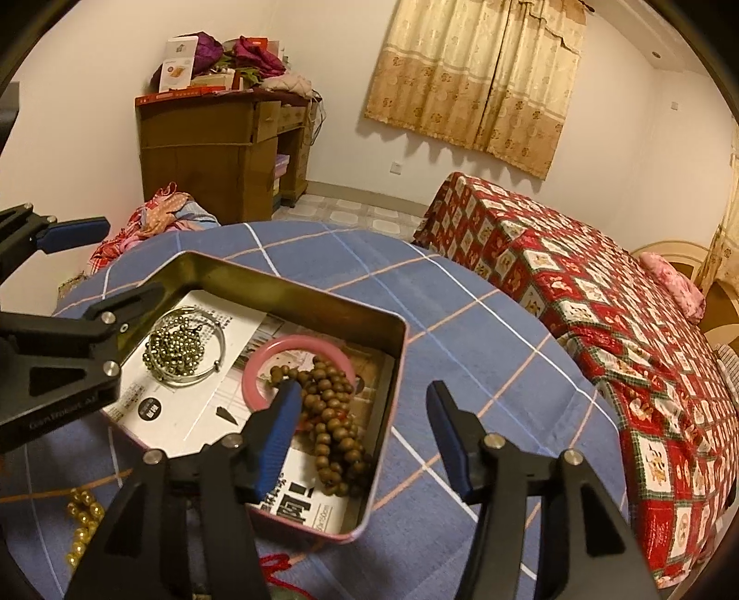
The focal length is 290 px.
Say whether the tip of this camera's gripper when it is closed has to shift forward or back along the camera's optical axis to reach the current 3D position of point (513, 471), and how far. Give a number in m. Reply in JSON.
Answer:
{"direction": "back", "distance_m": 0.071}

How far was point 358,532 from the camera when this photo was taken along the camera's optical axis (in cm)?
9.3

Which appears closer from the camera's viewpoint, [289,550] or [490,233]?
[289,550]

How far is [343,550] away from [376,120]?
7.479ft

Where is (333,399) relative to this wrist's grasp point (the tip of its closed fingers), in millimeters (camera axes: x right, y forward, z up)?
(-17, 31, -13)

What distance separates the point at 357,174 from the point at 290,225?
1.984m

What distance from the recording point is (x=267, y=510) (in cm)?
12.1

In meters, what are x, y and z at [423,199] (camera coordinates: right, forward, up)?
(0.515, 2.166, 0.950)

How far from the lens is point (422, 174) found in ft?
6.635

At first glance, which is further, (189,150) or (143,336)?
(189,150)

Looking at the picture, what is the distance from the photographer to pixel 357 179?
2097mm

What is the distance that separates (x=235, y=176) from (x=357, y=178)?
1.340 meters

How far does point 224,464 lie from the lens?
2.48 inches

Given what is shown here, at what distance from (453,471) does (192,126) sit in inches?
50.63

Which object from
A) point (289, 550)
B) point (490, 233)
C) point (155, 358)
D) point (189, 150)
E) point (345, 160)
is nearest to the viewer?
point (289, 550)

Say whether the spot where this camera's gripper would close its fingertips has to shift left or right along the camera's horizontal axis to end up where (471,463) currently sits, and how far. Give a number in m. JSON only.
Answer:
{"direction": "right", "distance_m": 0.030}

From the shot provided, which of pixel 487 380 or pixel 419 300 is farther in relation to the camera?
pixel 419 300

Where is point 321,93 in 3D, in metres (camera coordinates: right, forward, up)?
(-0.290, 1.612, 1.634)

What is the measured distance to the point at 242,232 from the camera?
1.055ft

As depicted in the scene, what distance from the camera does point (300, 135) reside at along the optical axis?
4.999 ft

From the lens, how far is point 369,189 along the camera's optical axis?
7.048 ft

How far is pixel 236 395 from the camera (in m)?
0.178

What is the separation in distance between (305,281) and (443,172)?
2.146 metres

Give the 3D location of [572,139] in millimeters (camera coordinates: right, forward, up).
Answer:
(1790, 1527, 1483)

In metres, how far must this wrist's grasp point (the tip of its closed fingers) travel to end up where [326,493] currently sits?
0.072

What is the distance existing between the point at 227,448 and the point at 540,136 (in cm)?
252.8

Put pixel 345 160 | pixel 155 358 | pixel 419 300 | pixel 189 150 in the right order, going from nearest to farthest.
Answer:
1. pixel 155 358
2. pixel 419 300
3. pixel 189 150
4. pixel 345 160
